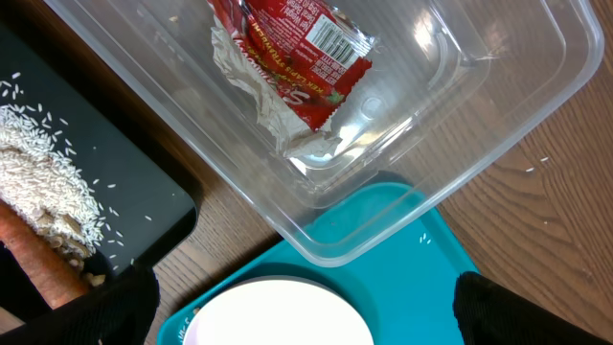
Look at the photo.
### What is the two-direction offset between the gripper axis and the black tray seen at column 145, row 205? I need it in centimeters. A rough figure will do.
14 centimeters left / 7 centimeters down

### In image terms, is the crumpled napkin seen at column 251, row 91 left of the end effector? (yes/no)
Yes

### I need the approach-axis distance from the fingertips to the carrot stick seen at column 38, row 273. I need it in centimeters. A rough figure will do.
12 centimeters

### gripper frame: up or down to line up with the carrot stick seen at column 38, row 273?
Down

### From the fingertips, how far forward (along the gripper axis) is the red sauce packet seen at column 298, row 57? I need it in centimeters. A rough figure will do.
12 centimeters

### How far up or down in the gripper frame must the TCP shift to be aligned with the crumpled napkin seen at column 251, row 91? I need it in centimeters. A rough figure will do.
3 centimeters up

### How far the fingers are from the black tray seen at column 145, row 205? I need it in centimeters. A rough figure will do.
23 centimeters

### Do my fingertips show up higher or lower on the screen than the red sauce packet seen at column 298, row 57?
Lower

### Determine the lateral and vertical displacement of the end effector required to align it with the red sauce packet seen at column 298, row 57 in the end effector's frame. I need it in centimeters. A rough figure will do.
1 centimeter left, then 5 centimeters up

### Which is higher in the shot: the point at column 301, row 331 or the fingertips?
The fingertips

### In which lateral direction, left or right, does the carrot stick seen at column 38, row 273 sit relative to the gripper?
Left

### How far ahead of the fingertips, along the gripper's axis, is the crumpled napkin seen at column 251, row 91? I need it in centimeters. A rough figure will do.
15 centimeters

